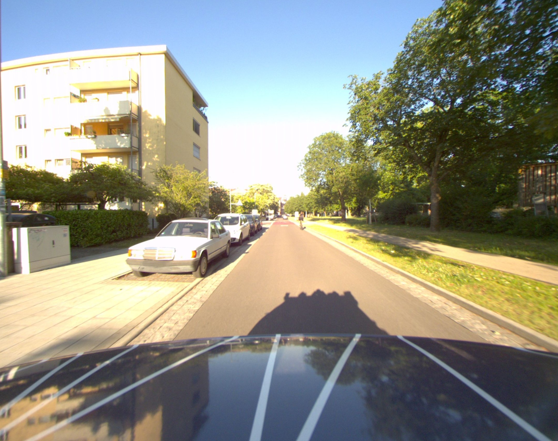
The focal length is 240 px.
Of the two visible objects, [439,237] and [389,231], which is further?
[389,231]

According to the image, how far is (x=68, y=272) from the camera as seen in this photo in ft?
21.1

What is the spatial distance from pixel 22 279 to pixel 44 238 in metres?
1.04

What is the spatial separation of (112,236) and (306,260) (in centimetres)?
890

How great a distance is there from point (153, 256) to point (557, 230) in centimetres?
1378

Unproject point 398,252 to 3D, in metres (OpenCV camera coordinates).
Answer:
(4.57, 1.20, 9.06)

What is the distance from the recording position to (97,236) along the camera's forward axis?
989 cm

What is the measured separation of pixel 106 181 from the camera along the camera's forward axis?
34.9 feet

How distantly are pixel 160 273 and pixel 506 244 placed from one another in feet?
38.6

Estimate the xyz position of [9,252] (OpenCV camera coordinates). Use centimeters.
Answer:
(-632, 75, 555)

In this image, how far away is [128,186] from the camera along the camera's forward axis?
1242cm

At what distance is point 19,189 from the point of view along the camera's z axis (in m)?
10.4

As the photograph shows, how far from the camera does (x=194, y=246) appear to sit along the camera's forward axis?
19.7ft

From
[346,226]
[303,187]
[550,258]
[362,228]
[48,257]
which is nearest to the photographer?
[48,257]

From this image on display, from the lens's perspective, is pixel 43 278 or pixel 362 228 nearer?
pixel 43 278

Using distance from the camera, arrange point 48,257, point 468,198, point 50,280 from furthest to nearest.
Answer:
point 468,198, point 48,257, point 50,280

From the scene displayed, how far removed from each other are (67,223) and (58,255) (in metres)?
4.32

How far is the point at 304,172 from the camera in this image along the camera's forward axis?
30.9 metres

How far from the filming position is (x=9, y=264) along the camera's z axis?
555 centimetres

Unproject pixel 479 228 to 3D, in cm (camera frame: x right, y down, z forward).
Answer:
(1045, 41, 1235)

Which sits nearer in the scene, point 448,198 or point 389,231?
point 448,198

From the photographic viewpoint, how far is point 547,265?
6282 mm

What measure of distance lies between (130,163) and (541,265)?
2497 cm
